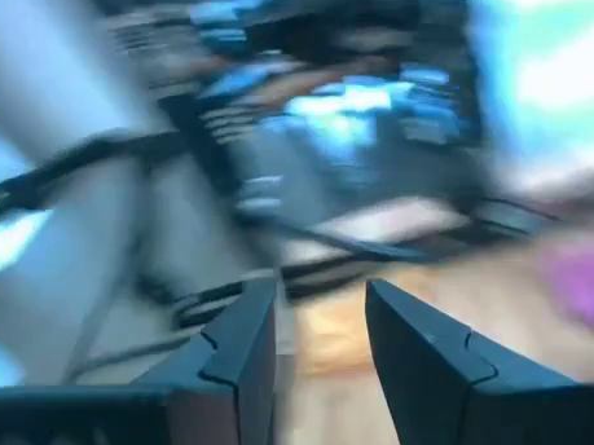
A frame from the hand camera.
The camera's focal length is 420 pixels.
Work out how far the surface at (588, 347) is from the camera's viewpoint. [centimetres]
About 53 centimetres from the camera.
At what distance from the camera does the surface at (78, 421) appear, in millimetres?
Roughly 33 millimetres.
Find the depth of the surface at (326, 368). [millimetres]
I'd say 662 millimetres.
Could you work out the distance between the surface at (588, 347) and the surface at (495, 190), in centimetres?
roughly 28 centimetres
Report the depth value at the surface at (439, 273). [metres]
The depth is 0.71 metres.
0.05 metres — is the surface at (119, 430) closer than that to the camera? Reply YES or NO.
YES
